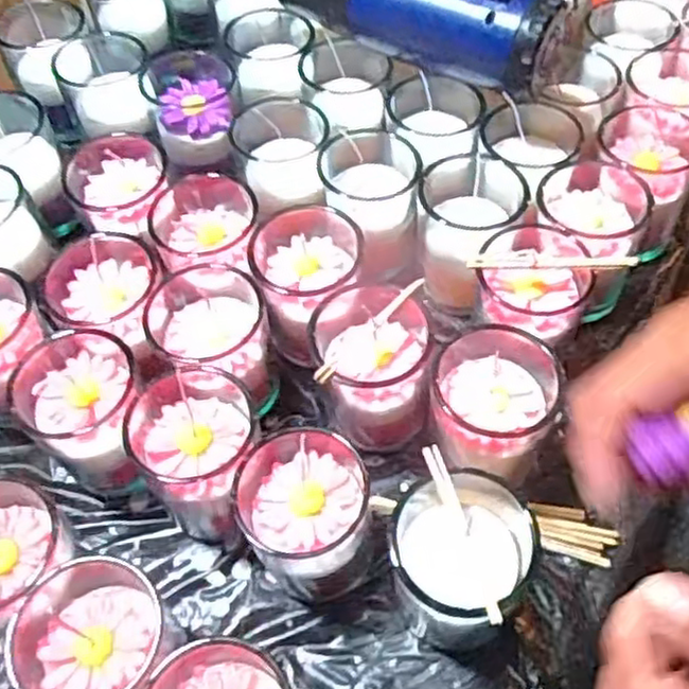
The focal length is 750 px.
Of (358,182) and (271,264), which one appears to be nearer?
(271,264)

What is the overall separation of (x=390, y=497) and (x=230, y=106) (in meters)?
0.314

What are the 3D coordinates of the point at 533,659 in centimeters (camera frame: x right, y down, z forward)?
(10.5, 17.5, 41.8)

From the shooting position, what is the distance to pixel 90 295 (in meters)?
0.485

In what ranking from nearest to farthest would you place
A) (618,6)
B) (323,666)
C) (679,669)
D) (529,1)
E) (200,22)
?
(679,669)
(323,666)
(529,1)
(618,6)
(200,22)

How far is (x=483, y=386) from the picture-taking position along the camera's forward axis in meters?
0.429

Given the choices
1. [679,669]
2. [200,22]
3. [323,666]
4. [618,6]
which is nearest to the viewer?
[679,669]

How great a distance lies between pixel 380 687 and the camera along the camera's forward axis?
1.367 ft

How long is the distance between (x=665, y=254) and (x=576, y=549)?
0.801ft

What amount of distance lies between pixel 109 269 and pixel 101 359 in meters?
0.069

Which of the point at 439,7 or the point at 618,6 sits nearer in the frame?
the point at 439,7

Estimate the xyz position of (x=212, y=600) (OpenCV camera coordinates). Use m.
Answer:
(-0.078, 0.152, 0.449)

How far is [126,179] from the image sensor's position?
0.528 meters

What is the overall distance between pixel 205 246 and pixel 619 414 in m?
0.318

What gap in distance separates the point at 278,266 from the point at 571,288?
0.609 feet

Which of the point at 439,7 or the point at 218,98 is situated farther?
the point at 218,98

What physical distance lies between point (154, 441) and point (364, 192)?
239 millimetres

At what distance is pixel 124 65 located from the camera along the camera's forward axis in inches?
24.42

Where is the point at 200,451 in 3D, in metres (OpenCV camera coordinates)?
(-0.079, 0.059, 0.419)

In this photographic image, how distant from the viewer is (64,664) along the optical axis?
368 mm

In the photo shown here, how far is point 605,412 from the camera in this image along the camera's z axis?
0.895 feet

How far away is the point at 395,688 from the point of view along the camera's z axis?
416 mm

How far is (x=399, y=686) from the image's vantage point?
0.416m
